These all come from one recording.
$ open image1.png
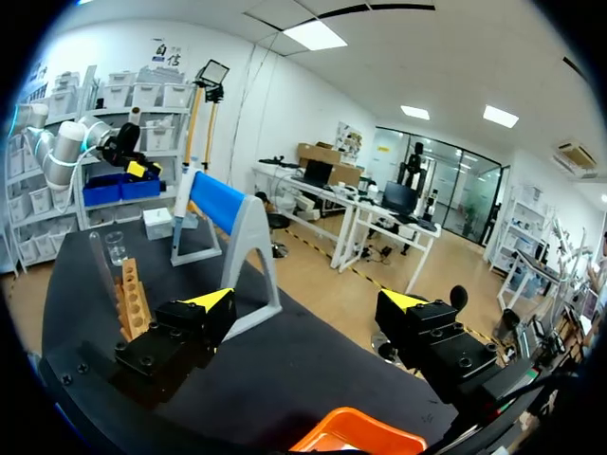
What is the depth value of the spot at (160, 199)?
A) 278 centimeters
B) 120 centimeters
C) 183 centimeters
C)
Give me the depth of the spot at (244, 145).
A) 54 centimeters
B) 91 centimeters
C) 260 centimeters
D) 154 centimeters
C)
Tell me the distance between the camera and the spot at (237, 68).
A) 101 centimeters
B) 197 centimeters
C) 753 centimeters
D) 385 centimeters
B)
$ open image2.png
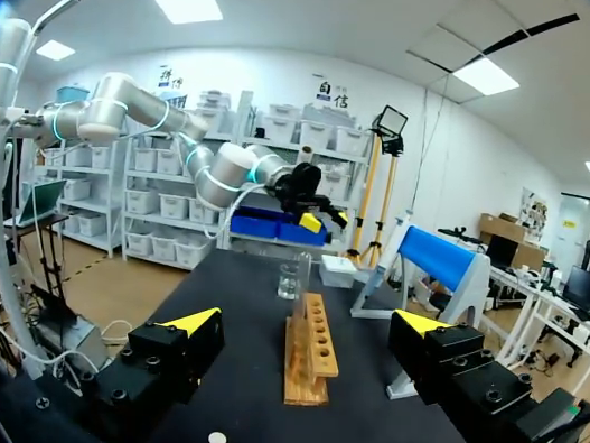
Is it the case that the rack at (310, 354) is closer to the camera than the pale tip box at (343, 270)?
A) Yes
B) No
A)
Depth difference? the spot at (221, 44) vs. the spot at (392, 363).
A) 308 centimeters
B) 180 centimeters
B)
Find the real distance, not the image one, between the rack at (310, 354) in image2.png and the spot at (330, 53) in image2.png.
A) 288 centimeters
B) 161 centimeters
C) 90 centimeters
A)
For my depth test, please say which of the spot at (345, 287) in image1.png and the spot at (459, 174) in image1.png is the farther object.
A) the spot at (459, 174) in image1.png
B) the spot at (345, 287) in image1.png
A)
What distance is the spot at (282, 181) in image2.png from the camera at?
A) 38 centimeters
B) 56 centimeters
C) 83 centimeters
B)
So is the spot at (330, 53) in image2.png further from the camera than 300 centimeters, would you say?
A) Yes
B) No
B)
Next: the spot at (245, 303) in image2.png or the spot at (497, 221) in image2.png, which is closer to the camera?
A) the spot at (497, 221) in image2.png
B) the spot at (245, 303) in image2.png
B)
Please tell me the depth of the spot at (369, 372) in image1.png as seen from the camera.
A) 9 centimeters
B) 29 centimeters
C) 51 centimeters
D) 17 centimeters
B)
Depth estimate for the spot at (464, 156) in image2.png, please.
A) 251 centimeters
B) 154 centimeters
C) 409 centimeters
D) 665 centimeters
A)
